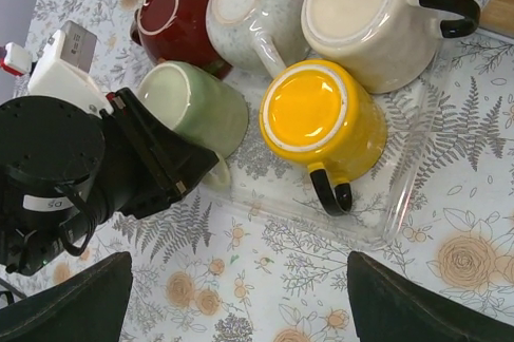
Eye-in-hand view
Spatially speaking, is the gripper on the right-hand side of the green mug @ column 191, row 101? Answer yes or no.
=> yes
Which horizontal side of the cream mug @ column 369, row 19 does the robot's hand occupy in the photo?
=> left
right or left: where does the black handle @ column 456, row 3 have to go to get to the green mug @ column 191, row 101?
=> left
